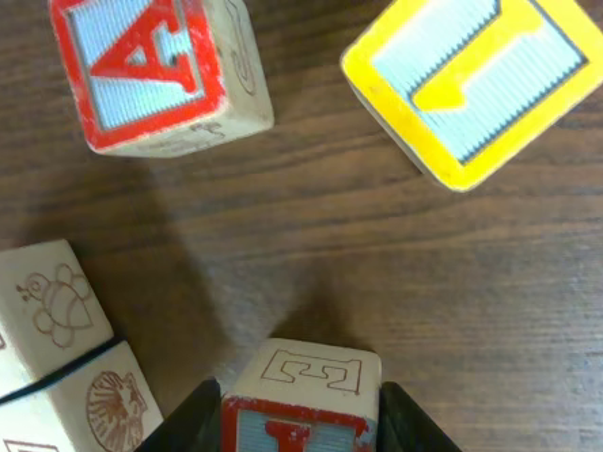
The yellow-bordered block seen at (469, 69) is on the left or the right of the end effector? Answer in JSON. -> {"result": "right"}
